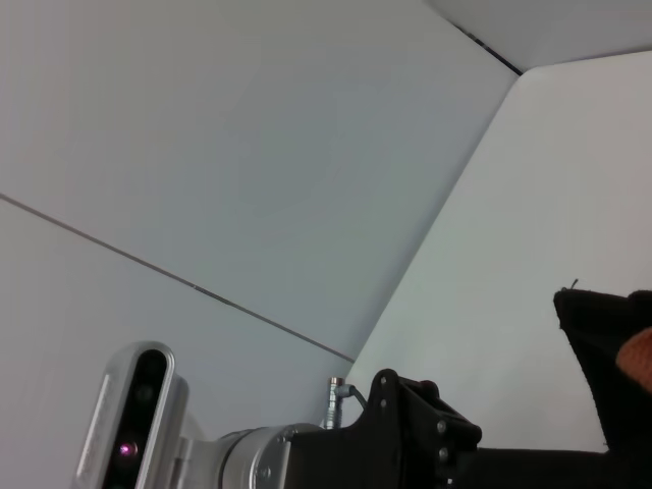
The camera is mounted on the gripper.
(1) Length of the straight line joining the point at x=411, y=257 and the point at x=614, y=147 (inches)?
Solution: Just about 11.8 in.
(2) Length of the straight line joining the point at x=271, y=129 and the point at x=73, y=380 (inches)?
Solution: Just about 13.8 in.
(3) Length of the straight line joining the point at x=371, y=258 and the point at x=211, y=399 (inches)?
Solution: Just about 10.1 in.
(4) Compared to the point at x=614, y=147, how much farther from the lens is the point at x=411, y=257 (inches)?
Solution: My estimate is 9.5 in.
(5) Does the point at x=211, y=399 sit beyond the 60 in mark from the camera?
Solution: No
(6) How far back from the lens is the point at x=371, y=258 (inches)?
Solution: About 30.4 in from the camera.
(7) Checking: how far is the point at x=73, y=380 from my camera right now (inches)?
Solution: I'd say 26.6 in.
